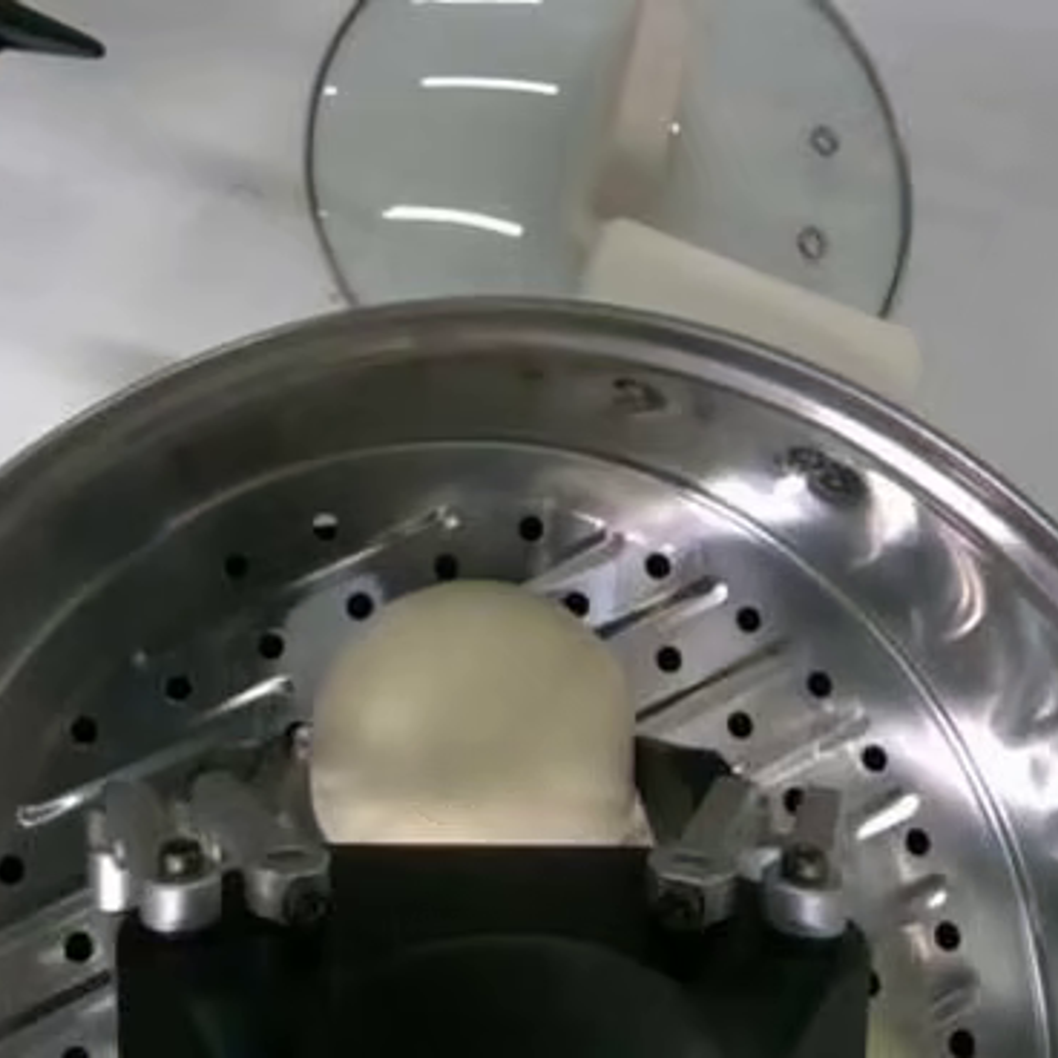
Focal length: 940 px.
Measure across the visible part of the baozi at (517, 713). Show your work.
Physical size ≈ 7.5 cm
Edges: (314, 713), (633, 713)
Size in the image = 633 - 314 = 319 px
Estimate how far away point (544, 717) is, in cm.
19.9
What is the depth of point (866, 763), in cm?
24.4
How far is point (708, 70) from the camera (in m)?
0.465
